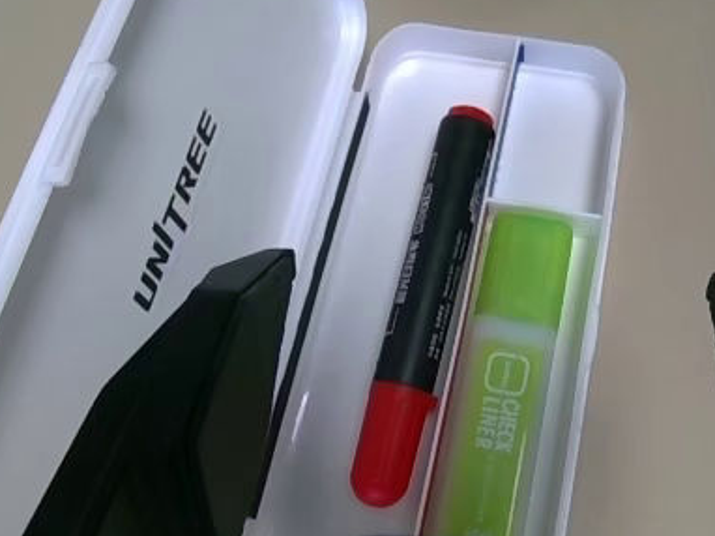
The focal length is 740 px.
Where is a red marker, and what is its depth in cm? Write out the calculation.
Position in the image: (401, 405)
Edges: (376, 504), (477, 106)
Apparent span = √((477 − 376)² + (504 − 106)²) = 411 px
True span ≈ 12.2 cm
Depth = focal length × true span / apparent span = 740 × 12.2 / 411 = 22.0 cm
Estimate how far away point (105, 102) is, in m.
0.159
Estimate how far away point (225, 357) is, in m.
0.091
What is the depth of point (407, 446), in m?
0.200
